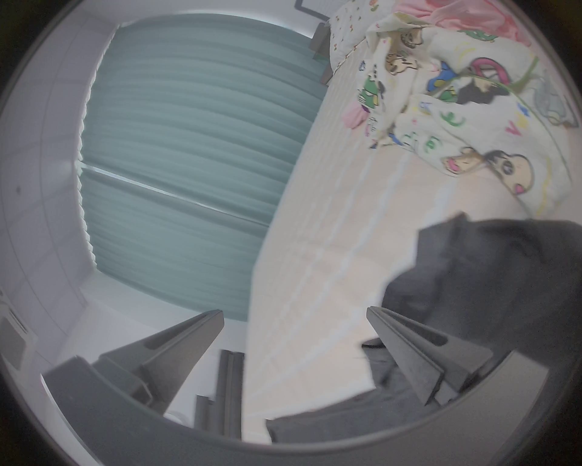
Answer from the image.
In the real scene, the spot at <206, 138> and the spot at <312, 114> are separated by 89.0 centimeters, point to point.
In the real scene, the spot at <406, 258> and the spot at <344, 243> are separated by 11.8 centimeters, point to point.
In the real scene, the spot at <431, 254> and the spot at <265, 281> are separated by 70.8 centimeters, point to point.
Between the spot at <312, 114> and the spot at <265, 281>, the more distant from the lens is the spot at <312, 114>.
